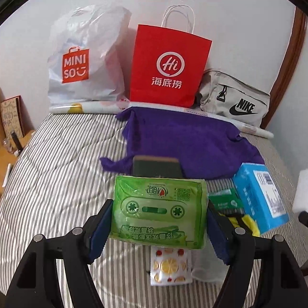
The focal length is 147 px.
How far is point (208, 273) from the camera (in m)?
0.180
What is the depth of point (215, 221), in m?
0.083
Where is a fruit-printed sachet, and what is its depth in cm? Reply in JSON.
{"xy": [170, 266], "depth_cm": 17.5}
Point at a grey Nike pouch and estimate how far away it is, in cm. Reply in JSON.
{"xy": [235, 100], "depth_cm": 44.3}
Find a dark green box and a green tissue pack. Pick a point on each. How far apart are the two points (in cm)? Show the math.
Dark green box: at (157, 166), depth ≈ 22.5 cm
Green tissue pack: at (159, 210), depth ≈ 9.8 cm
Offset across the image ≈ 2.8 cm
Depth offset = 22.5 - 9.8 = 12.7 cm
Total distance = √(offset across the image² + depth offset²) = √(2.8² + 12.7²) = 13.0 cm
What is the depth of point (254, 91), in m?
0.444
